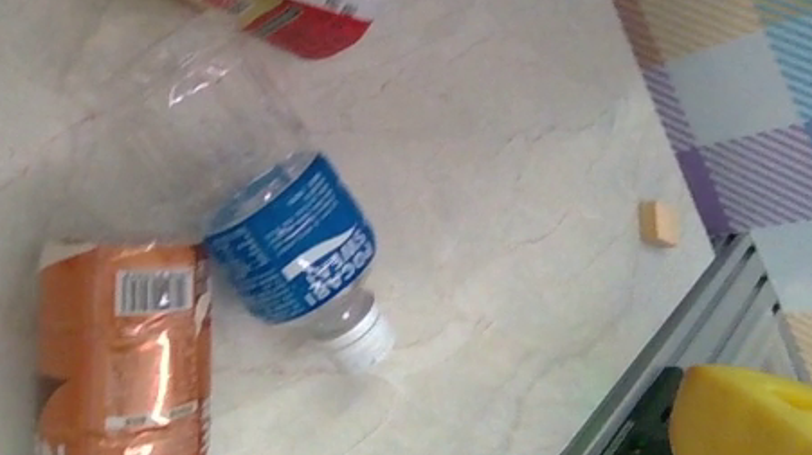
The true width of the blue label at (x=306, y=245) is 6 cm.
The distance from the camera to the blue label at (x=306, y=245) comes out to 27 cm.
